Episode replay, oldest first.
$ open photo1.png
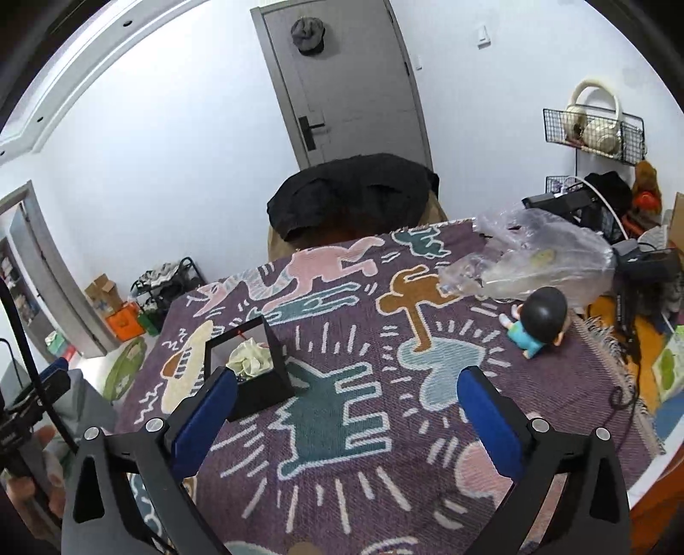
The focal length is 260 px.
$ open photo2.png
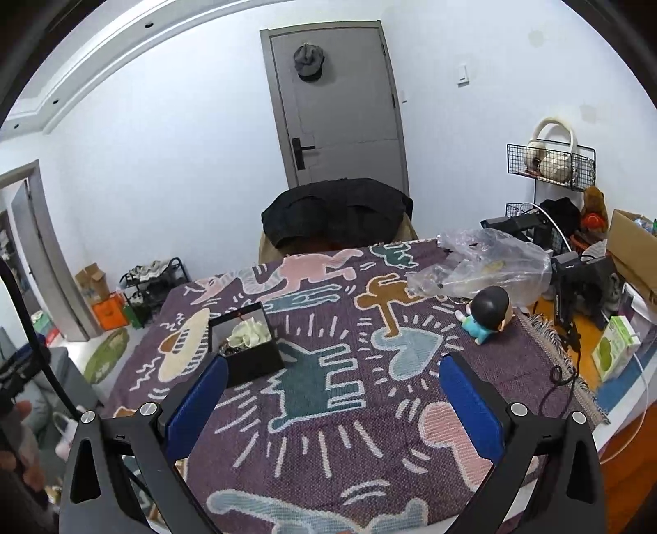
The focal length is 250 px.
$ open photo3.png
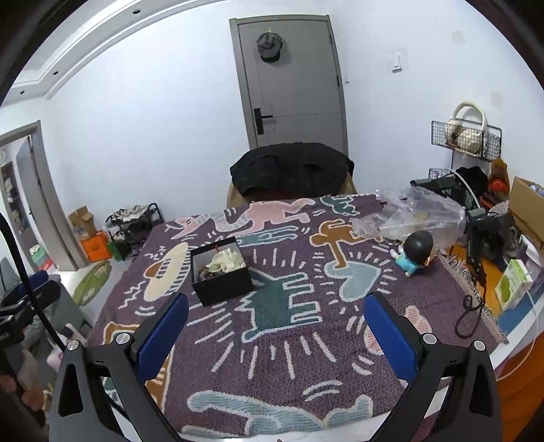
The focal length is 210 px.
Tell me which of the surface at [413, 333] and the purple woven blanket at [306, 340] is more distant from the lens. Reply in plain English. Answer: Of the two, the surface at [413, 333] and the purple woven blanket at [306, 340], the farther is the purple woven blanket at [306, 340].
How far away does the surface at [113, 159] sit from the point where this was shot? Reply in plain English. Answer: From the lens, the surface at [113, 159] is about 154.3 cm away.
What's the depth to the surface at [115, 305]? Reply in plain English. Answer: The camera sees the surface at [115, 305] at a depth of 35.9 cm.
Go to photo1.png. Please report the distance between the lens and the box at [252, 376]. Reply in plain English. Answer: Along the camera's viewing axis, the box at [252, 376] is 29.1 cm out.
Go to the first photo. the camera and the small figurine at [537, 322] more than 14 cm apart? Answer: yes
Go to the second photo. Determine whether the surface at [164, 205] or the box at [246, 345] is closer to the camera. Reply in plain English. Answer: In the comparison between the surface at [164, 205] and the box at [246, 345], the closer to the camera is the box at [246, 345].
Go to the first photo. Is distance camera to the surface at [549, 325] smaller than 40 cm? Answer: yes
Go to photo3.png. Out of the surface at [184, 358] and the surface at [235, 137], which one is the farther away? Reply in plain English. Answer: Comparing how far the surface at [184, 358] and the surface at [235, 137] are from the camera, the farther is the surface at [235, 137].
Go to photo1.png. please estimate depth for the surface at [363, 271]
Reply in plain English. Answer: The camera sees the surface at [363, 271] at a depth of 50.4 cm.
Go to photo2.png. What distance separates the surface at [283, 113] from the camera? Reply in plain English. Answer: Looking through the camera, the surface at [283, 113] is about 142.7 cm away.
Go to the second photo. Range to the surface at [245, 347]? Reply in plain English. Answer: The camera is separated from the surface at [245, 347] by 34.6 cm.
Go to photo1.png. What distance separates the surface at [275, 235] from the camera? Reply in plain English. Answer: Relative to the camera, the surface at [275, 235] sits at a depth of 73.4 cm.
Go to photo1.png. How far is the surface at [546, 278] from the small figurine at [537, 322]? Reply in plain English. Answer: A straight line from the surface at [546, 278] to the small figurine at [537, 322] would be 6.9 cm long.
